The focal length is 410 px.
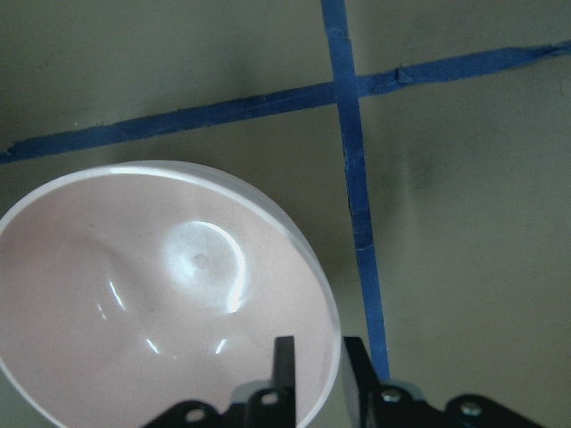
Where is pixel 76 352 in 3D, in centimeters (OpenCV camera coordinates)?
(-10.3, 6.8, 19.8)

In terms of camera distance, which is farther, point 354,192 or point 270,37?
point 354,192

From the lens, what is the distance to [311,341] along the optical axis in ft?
0.60

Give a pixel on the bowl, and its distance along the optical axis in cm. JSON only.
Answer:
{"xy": [135, 294], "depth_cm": 21.5}

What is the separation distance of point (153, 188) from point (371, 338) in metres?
0.15

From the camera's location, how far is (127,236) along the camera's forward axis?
0.660ft

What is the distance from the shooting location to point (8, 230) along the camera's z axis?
15.6cm

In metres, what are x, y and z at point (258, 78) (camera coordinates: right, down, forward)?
(-0.015, -0.061, 0.189)

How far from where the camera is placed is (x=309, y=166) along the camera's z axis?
20.3 centimetres

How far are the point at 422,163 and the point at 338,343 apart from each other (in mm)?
97

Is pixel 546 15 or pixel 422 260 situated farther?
pixel 422 260

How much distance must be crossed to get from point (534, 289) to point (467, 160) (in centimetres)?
8.5

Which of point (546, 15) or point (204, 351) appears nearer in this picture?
point (546, 15)

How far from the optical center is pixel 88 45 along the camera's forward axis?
189 millimetres

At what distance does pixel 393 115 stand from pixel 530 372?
0.18 m

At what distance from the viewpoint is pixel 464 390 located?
25.2 cm

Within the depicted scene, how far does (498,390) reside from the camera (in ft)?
0.82

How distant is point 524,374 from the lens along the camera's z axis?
0.801 feet
